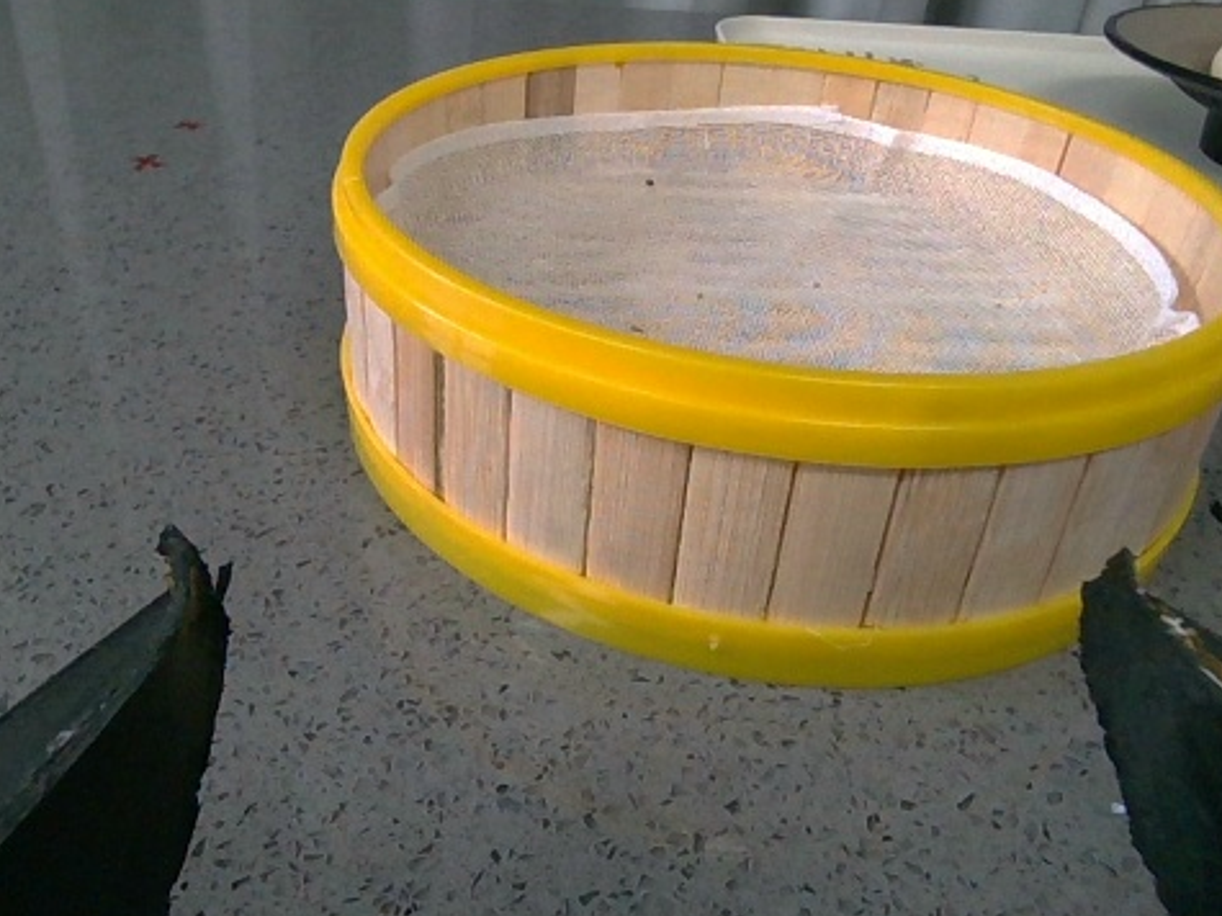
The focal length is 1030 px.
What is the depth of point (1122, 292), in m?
0.266
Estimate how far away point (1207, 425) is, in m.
0.199
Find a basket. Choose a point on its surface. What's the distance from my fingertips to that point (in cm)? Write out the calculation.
Where the fingertips would meet: pixel (642, 612), depth ≈ 10.2 cm
Basket: pixel (711, 510), depth ≈ 18.0 cm
Forward = object depth − fingertip depth = 18.0 − 10.2 = 7.8 cm
Right of the fingertips ≈ 1.9 cm
Down from the fingertips ≈ -0.1 cm
Distance = √(forward² + right² + down²) = √(7.8² + 1.9² + (-0.1)²) = 8.0 cm
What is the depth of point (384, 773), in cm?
17.7
